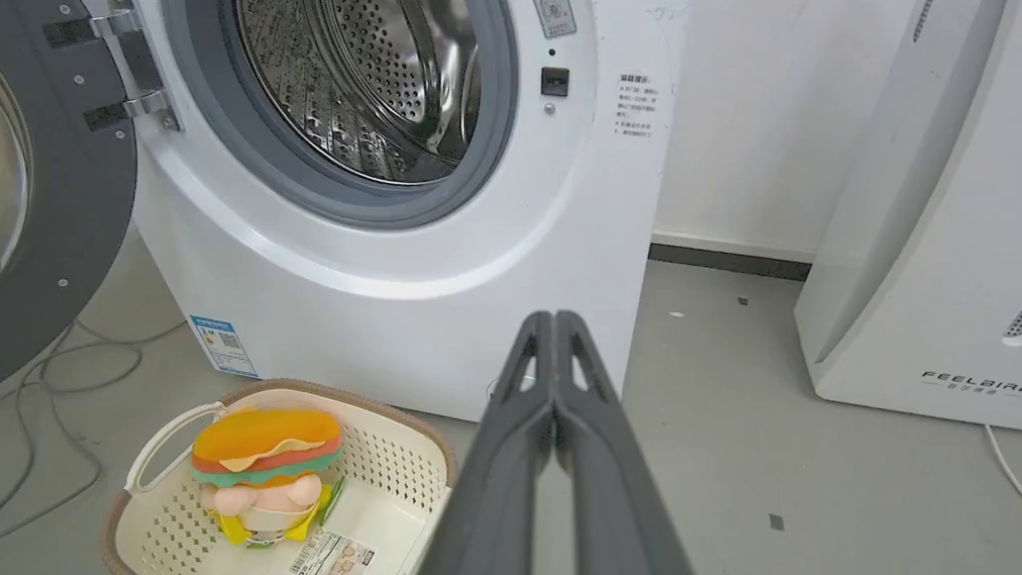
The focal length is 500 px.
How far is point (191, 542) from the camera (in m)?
0.530
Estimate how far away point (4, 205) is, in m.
0.402
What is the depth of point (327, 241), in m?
0.564
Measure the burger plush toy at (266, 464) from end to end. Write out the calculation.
Physical size ≈ 15.0 cm
Edge pixels: (266, 410), (266, 544)
Size in the image = 544 - 410 = 134 px
